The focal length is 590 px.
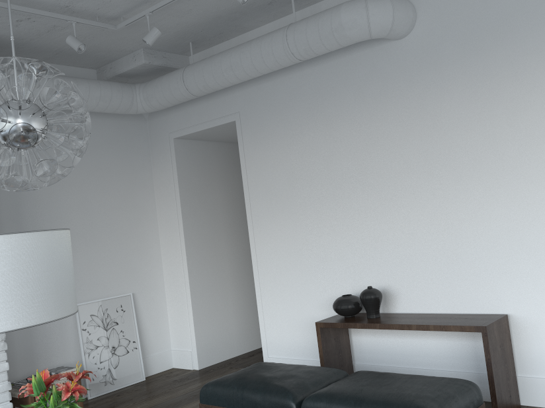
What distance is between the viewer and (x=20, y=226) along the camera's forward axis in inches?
210

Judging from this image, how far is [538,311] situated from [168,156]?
156 inches

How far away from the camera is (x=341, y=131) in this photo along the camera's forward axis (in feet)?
15.8

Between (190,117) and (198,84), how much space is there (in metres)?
0.76

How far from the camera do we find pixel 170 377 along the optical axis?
19.7ft

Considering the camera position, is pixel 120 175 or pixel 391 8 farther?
pixel 120 175

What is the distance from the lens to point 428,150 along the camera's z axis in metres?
4.31

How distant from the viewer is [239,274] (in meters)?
6.75

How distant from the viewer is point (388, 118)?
14.8ft

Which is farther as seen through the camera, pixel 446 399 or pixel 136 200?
pixel 136 200

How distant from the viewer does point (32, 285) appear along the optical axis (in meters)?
1.27

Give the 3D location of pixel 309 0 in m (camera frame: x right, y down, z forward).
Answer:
(0.31, -1.70, 4.82)

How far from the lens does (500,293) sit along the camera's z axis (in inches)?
158

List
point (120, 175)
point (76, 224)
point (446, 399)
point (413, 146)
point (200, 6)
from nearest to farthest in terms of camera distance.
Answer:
point (446, 399) < point (413, 146) < point (200, 6) < point (76, 224) < point (120, 175)

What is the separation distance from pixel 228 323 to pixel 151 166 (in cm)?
194

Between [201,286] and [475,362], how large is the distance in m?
3.08

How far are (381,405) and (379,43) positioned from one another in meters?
2.76

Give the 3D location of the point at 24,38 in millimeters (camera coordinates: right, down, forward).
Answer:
(-2100, -1402, 4969)

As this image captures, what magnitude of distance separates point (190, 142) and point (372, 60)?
100 inches

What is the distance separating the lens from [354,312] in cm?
454

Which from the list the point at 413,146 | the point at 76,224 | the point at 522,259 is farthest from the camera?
the point at 76,224

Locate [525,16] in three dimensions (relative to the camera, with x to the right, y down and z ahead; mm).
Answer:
(1670, -1242, 3795)

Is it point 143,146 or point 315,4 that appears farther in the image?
point 143,146
